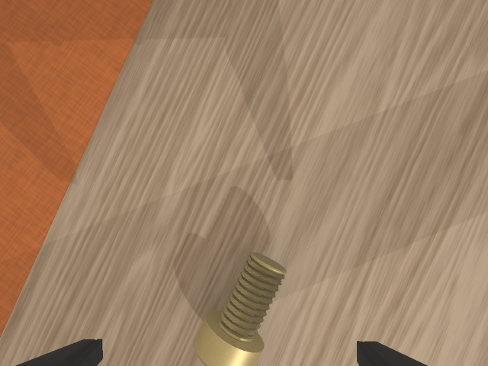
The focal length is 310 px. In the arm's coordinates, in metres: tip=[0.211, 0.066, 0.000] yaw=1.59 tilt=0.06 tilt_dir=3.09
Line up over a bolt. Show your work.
Bolt: pixel (240, 316)
Spot straight below the gripper: (232, 320)
Error right in the picture ~ 0.004 m
Error up in the picture ~ 0.003 m
Picture right, in the arm's axes = (cos(yaw), sin(yaw)) = (cos(1.59), sin(1.59)) = (-0.019, 1.000)
Picture up, in the arm's axes = (-sin(yaw), cos(yaw)) = (-1.000, -0.019)
Move = error right * picture right + error up * picture up = 0.004 * (-0.019, 1.000) + 0.003 * (-1.000, -0.019) = (-0.003, 0.004) m
Target = tip + move = (0.211, 0.066) + (-0.003, 0.004) = (0.208, 0.070) m
Distance to move = sqrt((-0.003)**2 + 0.004**2) = 0.005 m
Already lined up (within 0.02 m)? 0.005 < 0.02, so yes
